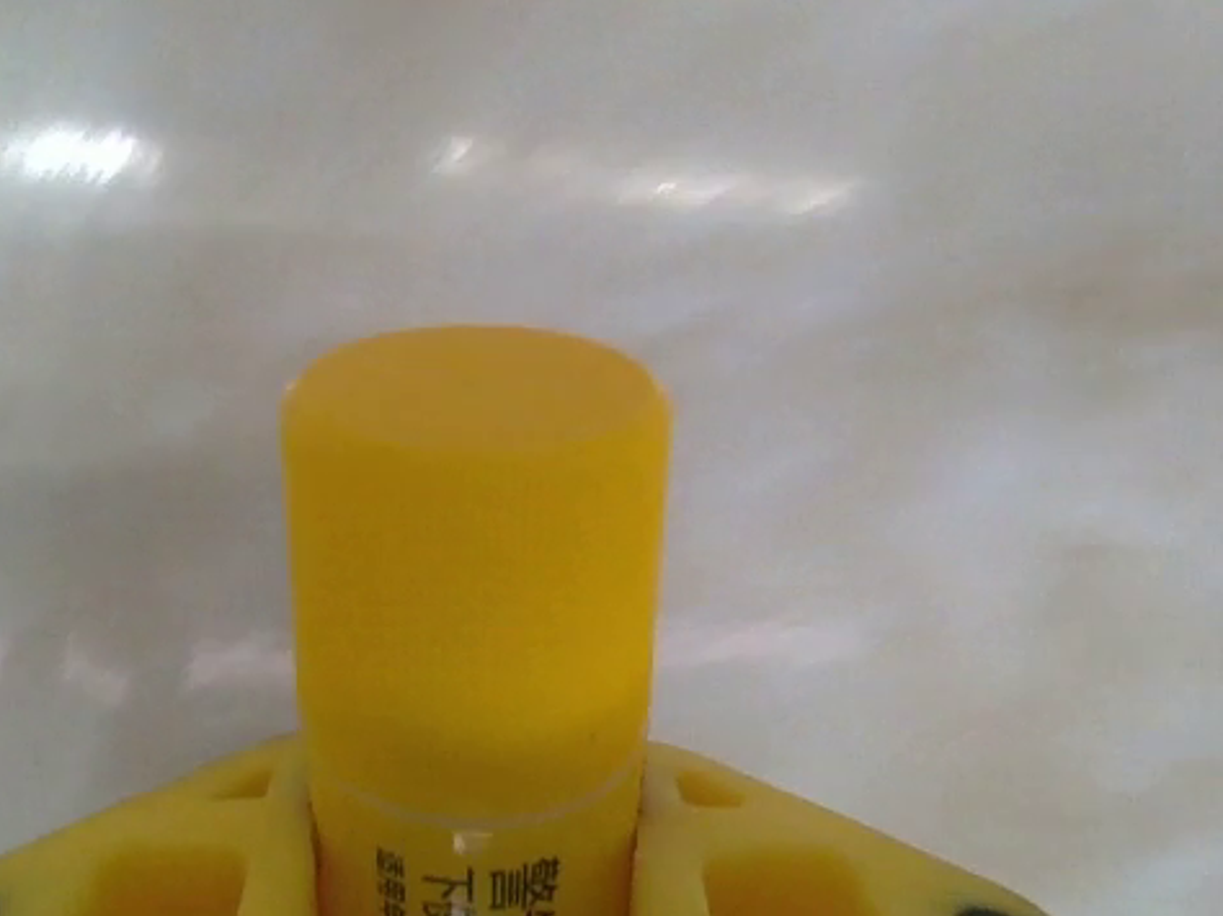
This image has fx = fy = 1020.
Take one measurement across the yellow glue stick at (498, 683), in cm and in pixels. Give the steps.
True size ≈ 2.3 cm
Edge pixels: (300, 683), (648, 683)
Size in pixels = 648 − 300 = 348 px
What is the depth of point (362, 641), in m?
0.061
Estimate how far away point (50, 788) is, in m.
0.126
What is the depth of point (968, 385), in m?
0.132
